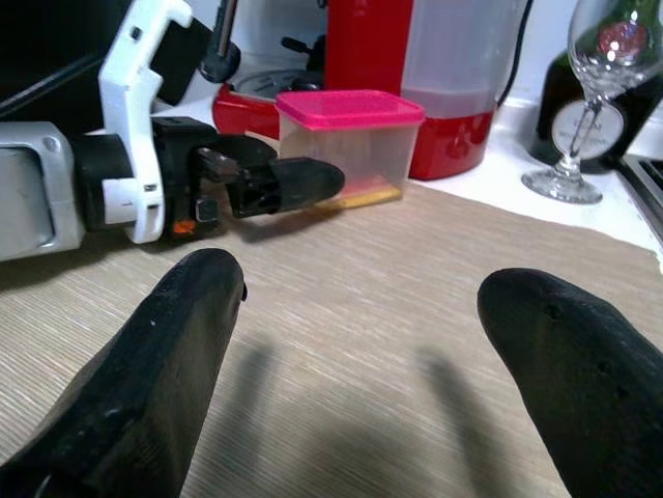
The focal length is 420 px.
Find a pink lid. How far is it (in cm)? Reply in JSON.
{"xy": [323, 109], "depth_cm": 25.7}
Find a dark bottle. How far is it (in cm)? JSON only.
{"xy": [623, 118], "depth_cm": 37.4}
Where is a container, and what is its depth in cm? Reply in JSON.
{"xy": [357, 130], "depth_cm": 25.7}
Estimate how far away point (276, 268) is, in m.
0.22
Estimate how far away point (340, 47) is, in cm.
32.9
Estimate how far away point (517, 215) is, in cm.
31.0
